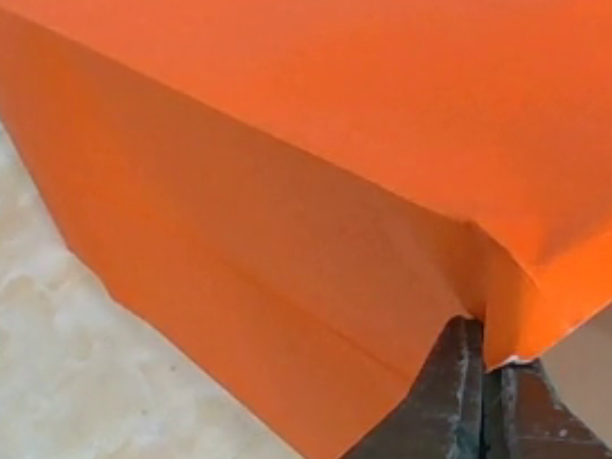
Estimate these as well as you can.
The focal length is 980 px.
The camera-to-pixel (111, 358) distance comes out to 37.0 cm.
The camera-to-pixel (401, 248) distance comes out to 15.0 cm.
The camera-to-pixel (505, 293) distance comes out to 12.9 cm.
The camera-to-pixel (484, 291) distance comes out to 13.5 cm.
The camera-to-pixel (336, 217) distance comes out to 16.2 cm.
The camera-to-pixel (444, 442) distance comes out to 9.5 cm.
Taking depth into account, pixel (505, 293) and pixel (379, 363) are 5.4 cm apart.
